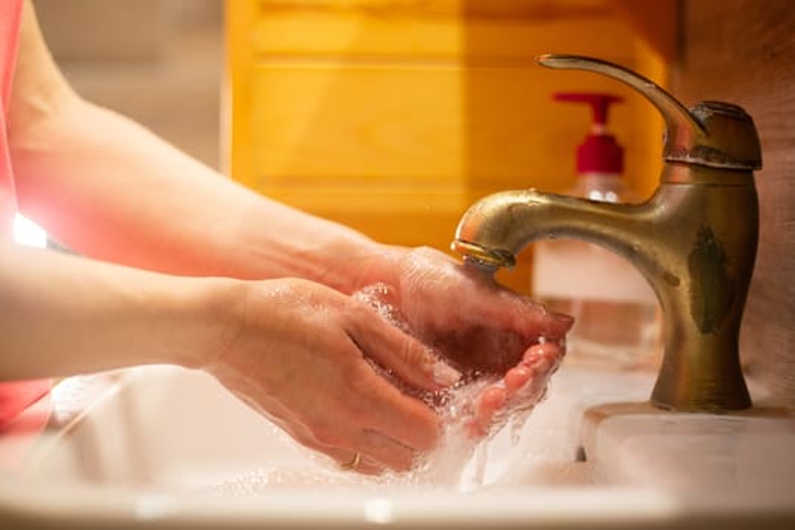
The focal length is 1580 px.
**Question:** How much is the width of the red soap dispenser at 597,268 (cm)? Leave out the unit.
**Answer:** 6.3

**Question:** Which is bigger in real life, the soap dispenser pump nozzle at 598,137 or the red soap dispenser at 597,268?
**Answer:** red soap dispenser

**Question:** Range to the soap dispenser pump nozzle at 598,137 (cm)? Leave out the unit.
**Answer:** 104.2

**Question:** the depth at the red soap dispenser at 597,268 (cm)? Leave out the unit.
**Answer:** 103.7

